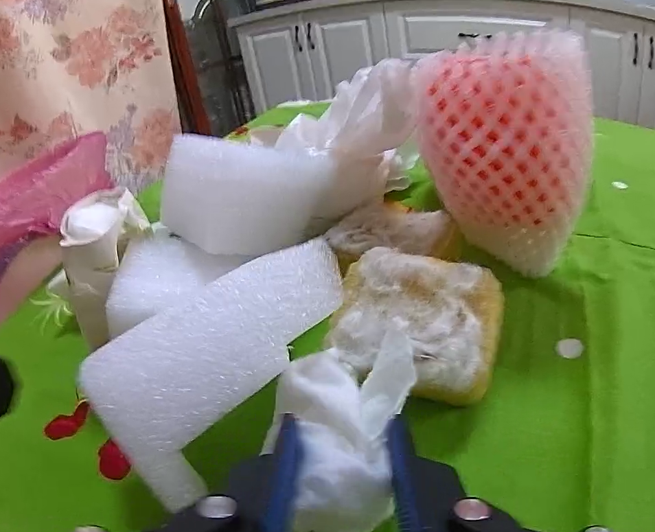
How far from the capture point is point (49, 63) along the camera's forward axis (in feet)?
1.664

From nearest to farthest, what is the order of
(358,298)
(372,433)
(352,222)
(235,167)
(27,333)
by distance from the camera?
1. (372,433)
2. (358,298)
3. (235,167)
4. (352,222)
5. (27,333)

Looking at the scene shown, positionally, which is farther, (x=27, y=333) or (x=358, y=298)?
(x=27, y=333)

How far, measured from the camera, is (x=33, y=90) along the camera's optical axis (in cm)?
48.5

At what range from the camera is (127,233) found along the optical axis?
0.184 metres

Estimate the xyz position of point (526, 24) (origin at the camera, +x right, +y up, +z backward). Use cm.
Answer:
(72.8, 94.4, -128.6)

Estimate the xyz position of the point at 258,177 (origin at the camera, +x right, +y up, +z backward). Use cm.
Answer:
(-3.1, 4.1, -19.0)

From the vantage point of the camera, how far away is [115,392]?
0.366 feet

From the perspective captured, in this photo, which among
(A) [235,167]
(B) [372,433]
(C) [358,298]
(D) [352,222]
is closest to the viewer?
(B) [372,433]

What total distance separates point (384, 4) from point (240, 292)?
1772 millimetres

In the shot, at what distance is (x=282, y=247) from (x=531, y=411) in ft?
0.444

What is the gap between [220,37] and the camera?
80.69 inches

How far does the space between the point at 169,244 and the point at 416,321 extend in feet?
0.403

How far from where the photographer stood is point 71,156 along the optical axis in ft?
1.084

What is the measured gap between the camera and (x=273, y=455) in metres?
0.091

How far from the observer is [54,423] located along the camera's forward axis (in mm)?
186

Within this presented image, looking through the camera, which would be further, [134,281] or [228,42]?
[228,42]

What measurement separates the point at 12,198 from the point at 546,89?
37.9cm

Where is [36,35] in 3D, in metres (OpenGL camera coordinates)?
(-0.449, 0.381, -0.473)

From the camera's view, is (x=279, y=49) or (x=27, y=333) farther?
(x=279, y=49)

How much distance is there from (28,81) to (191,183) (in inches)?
21.05

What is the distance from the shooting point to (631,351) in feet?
0.499

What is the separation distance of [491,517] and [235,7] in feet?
8.497
